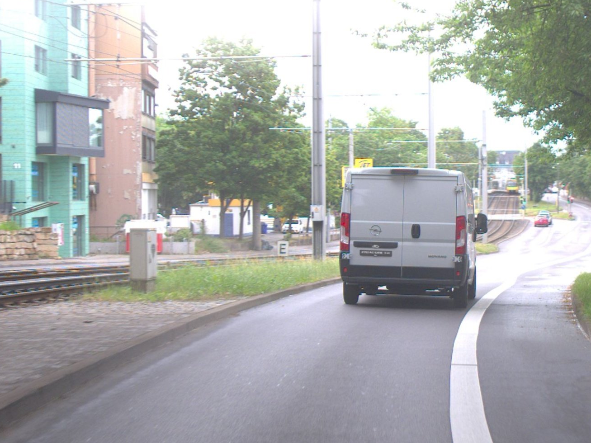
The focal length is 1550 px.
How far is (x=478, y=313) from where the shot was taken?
74.6ft

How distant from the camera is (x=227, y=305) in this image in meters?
21.6

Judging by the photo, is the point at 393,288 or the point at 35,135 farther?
the point at 35,135

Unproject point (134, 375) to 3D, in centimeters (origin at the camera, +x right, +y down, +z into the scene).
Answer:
(-139, 133, 1340)

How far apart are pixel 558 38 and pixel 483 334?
8225 mm

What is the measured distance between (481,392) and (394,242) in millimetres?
11259

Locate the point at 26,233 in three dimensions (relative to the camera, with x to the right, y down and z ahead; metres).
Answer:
(-11.41, 0.49, 65.42)

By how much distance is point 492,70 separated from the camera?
87.8ft

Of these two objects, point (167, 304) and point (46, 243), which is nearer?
point (167, 304)

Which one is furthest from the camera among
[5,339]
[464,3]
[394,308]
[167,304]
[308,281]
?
[308,281]

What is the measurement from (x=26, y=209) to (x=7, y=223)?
1472 centimetres

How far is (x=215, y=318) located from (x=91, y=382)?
6.80 m

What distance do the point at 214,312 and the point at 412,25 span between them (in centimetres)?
818

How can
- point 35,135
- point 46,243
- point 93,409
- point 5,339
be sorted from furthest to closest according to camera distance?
point 35,135 → point 46,243 → point 5,339 → point 93,409

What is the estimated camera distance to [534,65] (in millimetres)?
29257

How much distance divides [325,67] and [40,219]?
133 feet

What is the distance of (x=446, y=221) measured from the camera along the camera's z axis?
78.3 feet

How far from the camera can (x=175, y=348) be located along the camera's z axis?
15938 millimetres

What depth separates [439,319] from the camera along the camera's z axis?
855 inches

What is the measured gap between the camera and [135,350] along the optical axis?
574 inches

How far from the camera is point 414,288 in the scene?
24.2 metres

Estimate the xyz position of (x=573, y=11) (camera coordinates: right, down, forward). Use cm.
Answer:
(445, -335, 2493)

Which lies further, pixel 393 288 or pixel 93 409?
pixel 393 288
